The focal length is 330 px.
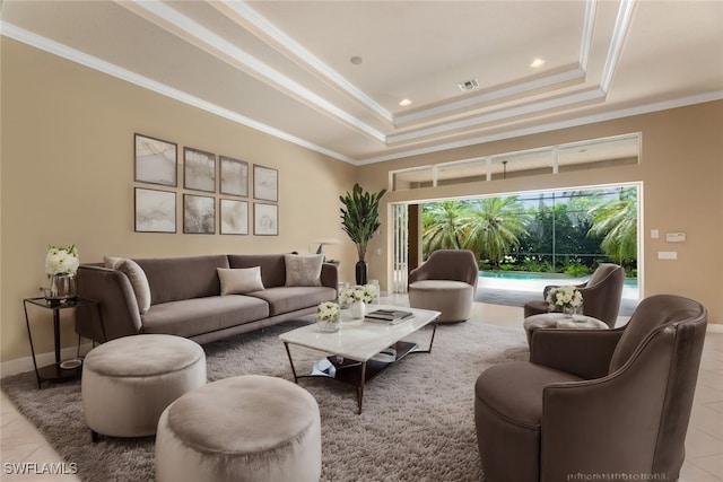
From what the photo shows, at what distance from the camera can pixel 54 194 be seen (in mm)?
3035

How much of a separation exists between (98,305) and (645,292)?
6.16m

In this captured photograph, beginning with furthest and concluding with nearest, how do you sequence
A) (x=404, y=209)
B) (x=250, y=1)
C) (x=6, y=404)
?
(x=404, y=209) → (x=250, y=1) → (x=6, y=404)

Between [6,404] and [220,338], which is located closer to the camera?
[6,404]

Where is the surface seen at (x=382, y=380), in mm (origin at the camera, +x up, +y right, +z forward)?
(-1070, 160, 2510)

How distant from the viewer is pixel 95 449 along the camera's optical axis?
171 centimetres

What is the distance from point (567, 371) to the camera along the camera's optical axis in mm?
1667

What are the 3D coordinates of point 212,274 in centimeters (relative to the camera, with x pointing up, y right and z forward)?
(-40, -177, 391)

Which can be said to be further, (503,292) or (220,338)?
(503,292)

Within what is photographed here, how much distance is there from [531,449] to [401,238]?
19.5ft

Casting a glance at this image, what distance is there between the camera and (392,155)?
6.66 m

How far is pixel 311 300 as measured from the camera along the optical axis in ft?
13.6

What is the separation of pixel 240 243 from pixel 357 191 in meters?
2.25

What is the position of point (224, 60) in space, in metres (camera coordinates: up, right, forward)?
(1.79, -1.36, 3.26)

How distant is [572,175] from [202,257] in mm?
5215

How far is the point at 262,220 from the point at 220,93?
6.06 ft

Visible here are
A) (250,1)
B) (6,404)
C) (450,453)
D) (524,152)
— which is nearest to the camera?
(450,453)

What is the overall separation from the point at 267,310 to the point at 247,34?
2738 millimetres

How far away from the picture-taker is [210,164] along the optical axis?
4.35 meters

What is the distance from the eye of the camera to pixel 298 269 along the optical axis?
14.9 feet

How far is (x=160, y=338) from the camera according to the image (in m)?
2.21

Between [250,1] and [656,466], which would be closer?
[656,466]

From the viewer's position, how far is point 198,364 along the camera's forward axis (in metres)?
1.97
